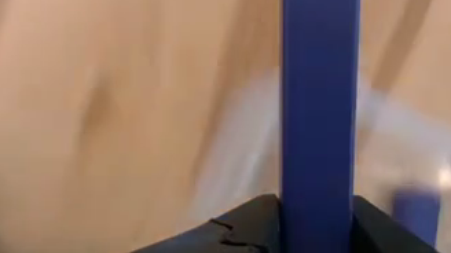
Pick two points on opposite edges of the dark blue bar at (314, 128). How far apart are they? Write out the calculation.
Physical size ≈ 1.3 cm
Edges: (283, 128), (354, 130)
Apparent size = √((354 - 283)² + (130 - 128)²) = 71 px
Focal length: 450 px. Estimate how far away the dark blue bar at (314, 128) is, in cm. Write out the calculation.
Depth = focal length · physical size / apparent size = 450 · 1.3 / 71 = 8.2 cm
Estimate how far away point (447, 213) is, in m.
0.288
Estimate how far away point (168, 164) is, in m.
0.220
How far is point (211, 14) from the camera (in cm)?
21.0
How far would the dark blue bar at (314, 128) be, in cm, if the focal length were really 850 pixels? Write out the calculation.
Depth = focal length · physical size / apparent size = 850 · 1.3 / 71 = 15.6 cm
